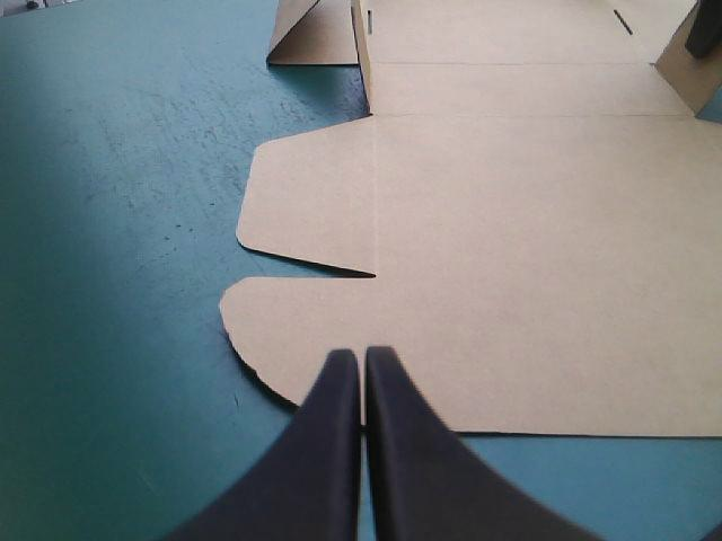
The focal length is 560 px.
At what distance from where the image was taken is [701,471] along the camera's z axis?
0.277 meters

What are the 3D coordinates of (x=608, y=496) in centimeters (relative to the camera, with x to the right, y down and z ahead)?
(12.0, 12.2, 26.9)

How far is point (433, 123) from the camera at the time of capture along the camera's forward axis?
48.8 centimetres

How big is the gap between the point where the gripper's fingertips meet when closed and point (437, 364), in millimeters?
209

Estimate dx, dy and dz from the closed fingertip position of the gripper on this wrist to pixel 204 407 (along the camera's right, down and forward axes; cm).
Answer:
(-8.4, 5.8, 18.4)

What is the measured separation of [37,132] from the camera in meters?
0.485

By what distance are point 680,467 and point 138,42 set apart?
602mm

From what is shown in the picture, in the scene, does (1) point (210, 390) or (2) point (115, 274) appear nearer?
(1) point (210, 390)

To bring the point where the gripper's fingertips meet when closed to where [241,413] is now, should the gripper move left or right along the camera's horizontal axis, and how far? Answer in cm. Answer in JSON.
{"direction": "left", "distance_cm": 6.4}

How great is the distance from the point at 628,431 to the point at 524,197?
7.21 inches

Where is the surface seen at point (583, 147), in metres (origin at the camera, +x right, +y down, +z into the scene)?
(0.186, -0.079, 0.461)

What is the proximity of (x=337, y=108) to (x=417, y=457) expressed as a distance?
45.8 centimetres

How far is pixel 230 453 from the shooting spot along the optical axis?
28.6cm

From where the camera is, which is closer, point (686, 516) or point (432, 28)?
point (686, 516)

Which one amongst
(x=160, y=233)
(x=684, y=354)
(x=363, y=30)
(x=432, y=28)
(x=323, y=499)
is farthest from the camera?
(x=432, y=28)

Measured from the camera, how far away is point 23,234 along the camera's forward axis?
0.398m

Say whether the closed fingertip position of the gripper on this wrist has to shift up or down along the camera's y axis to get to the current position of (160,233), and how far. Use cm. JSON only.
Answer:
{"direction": "up", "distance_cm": 3.8}

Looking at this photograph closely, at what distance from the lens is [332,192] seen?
0.426m

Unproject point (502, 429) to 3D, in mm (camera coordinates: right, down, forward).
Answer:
(76, 98, 293)

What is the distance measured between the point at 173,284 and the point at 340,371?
0.286 metres

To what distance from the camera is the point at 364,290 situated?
0.358 m

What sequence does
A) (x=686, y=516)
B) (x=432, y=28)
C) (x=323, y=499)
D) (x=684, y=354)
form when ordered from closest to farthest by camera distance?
(x=323, y=499), (x=686, y=516), (x=684, y=354), (x=432, y=28)

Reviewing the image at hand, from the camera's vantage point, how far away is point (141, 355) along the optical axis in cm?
32.7

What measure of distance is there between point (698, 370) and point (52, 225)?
42.7 centimetres

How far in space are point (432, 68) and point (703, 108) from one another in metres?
0.243

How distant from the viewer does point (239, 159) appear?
45.6 cm

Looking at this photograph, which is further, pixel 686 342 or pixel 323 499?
pixel 686 342
